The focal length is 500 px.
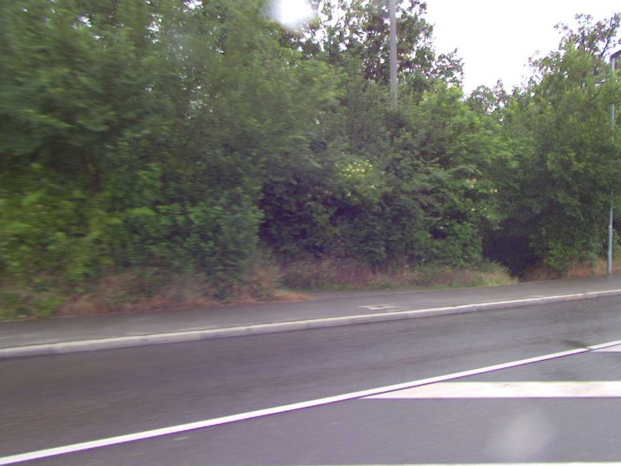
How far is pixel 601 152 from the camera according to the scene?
18739 millimetres

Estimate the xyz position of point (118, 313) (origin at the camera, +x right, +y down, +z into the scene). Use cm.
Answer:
(-352, 143, 941)

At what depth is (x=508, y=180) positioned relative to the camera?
1761 centimetres

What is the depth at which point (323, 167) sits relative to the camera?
14.6m

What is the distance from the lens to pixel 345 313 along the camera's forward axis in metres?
8.68

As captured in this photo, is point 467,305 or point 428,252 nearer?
point 467,305

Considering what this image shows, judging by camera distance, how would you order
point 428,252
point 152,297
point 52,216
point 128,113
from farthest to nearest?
point 428,252, point 152,297, point 52,216, point 128,113

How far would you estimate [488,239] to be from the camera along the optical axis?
23.8 metres

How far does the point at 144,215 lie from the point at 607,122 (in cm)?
1740

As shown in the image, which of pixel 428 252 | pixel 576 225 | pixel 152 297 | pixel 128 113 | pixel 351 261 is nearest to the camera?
pixel 128 113

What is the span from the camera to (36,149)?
28.8 ft

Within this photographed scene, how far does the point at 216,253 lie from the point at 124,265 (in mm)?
1802

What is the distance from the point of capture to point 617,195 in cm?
1684

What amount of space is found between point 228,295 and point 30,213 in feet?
12.7

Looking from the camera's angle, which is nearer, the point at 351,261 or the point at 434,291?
the point at 434,291

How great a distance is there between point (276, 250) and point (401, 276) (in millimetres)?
3820

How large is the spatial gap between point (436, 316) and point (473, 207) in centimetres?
767

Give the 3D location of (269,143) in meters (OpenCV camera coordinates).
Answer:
(-0.87, -1.83, 10.72)

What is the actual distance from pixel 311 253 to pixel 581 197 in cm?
1090

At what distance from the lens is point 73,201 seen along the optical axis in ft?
31.3

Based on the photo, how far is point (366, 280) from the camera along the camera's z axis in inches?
566

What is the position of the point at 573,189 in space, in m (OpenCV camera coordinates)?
(9.68, -1.52, 18.02)

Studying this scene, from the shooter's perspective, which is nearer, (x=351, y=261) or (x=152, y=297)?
(x=152, y=297)
